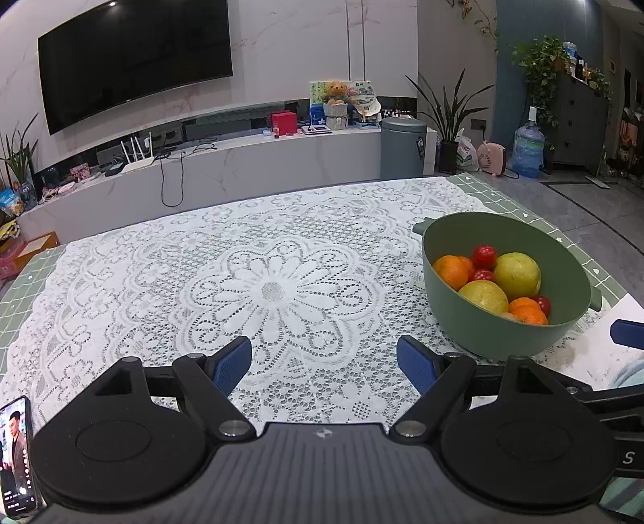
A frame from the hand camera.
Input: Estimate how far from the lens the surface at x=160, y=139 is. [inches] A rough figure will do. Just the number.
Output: 58
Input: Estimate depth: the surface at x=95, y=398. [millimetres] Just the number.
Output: 61
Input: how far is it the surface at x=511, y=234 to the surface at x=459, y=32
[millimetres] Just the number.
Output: 2157
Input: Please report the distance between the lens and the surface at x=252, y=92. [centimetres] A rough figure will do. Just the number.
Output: 151
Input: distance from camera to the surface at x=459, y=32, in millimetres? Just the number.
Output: 1490
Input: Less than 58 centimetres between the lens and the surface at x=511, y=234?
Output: yes
